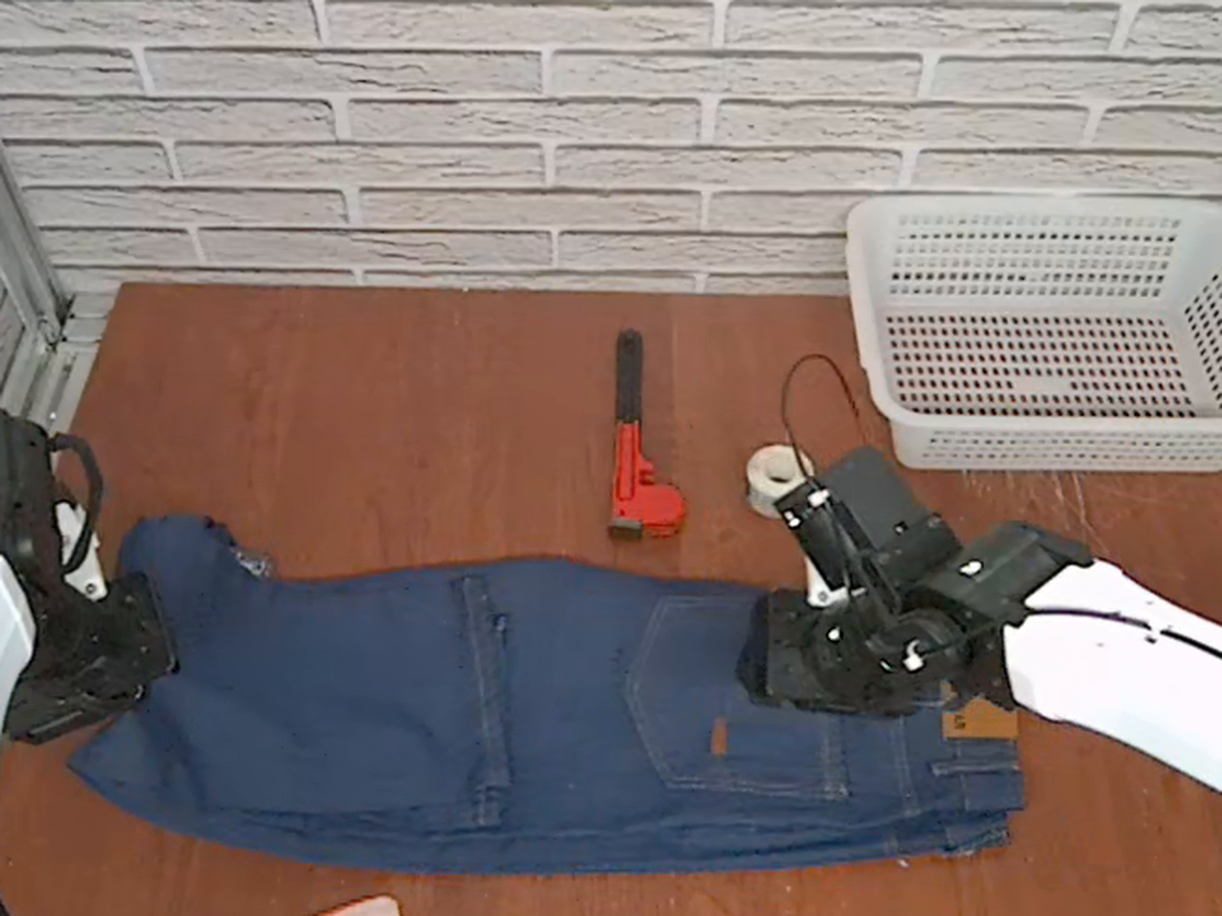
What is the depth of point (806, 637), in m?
0.80
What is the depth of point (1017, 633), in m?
0.61
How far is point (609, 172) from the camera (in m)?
1.17
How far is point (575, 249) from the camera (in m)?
1.24
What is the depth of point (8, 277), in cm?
121.5
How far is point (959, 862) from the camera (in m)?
0.91
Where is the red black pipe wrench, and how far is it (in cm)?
(642, 504), 109.1 cm
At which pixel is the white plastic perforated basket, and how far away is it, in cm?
(1144, 333), 124.0 cm
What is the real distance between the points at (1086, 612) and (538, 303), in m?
0.76
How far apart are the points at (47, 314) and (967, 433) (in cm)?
83.2
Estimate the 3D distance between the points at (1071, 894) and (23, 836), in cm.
70.7
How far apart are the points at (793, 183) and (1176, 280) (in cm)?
36.6
